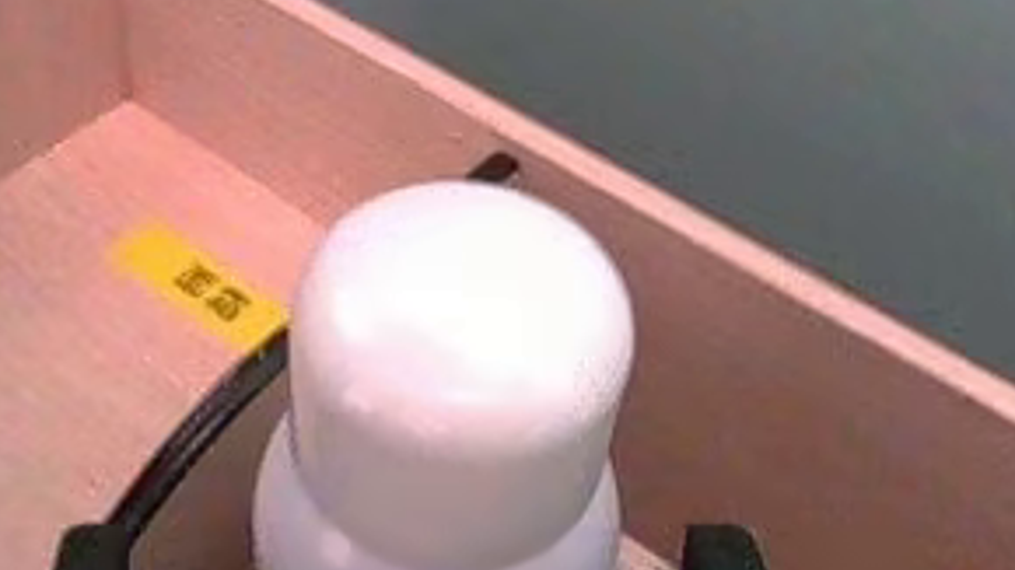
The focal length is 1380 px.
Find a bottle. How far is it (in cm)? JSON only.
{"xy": [439, 515], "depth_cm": 13.8}
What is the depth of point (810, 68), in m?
0.312
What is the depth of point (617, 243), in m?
0.235
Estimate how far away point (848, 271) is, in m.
0.335
